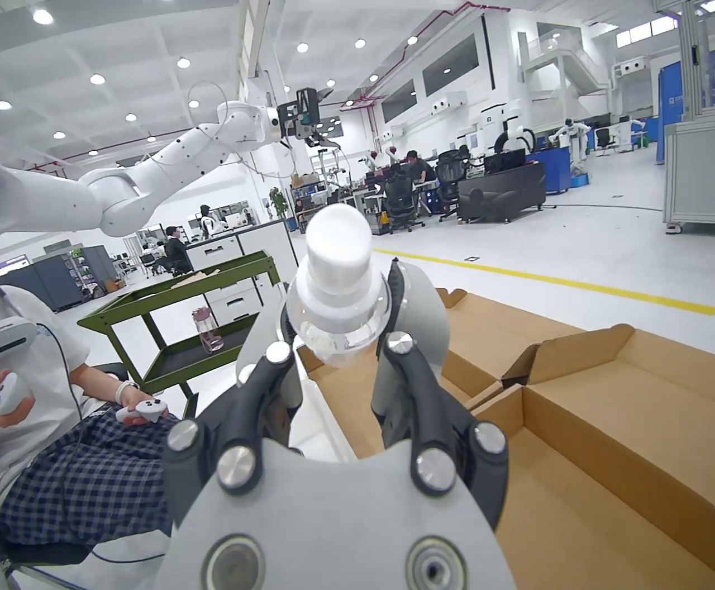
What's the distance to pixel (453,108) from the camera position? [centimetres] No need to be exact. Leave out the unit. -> 598
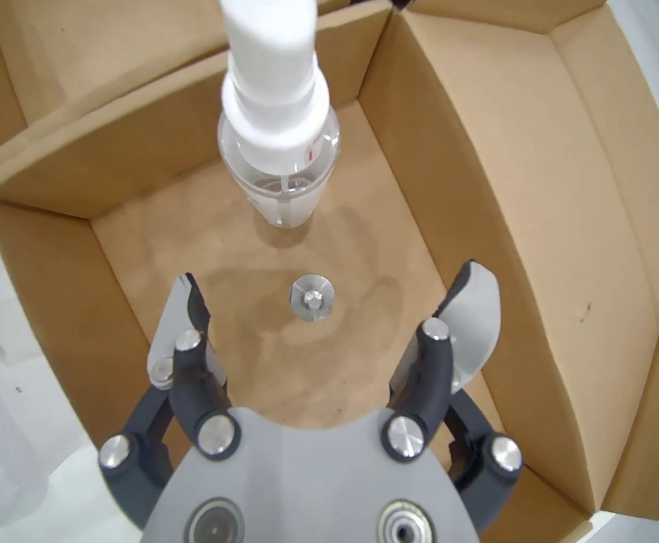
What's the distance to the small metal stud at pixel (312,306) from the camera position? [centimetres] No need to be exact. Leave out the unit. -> 18
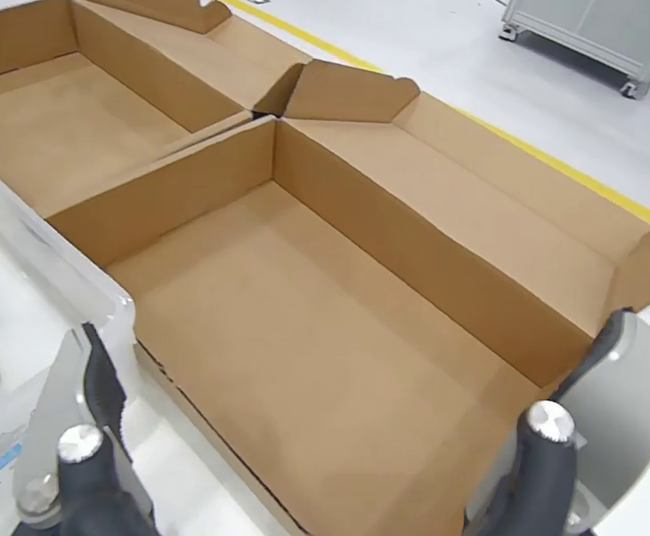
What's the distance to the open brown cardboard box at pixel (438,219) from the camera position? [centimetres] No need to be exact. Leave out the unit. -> 34
